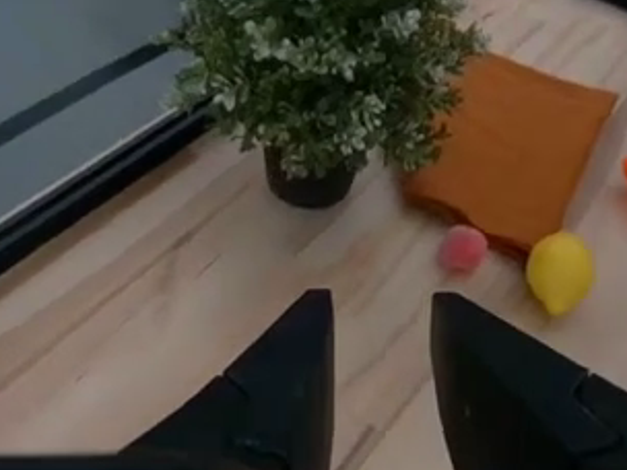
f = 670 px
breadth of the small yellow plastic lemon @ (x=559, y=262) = 5 cm
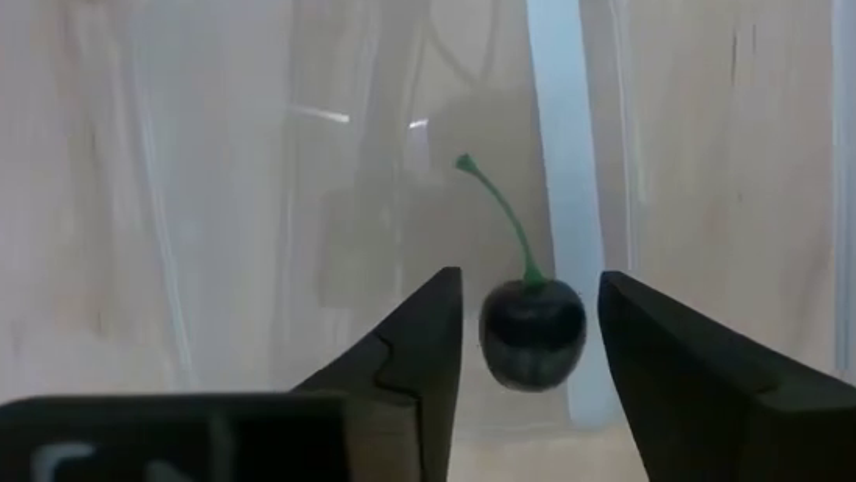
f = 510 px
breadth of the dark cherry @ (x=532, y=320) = 2 cm
